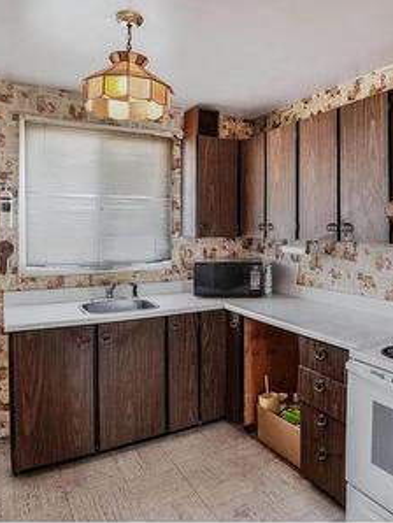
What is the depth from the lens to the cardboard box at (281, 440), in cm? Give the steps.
Edges: (259, 405), (299, 467)
Real size across the view ~ 44.2 cm
Apparent size = sqrt((299 - 259)**2 + (467 - 405)**2) = 74 px
Focal length ~ 430 px
Depth = focal length * real size / apparent size = 430 * 44.2 / 74 = 256.8 cm
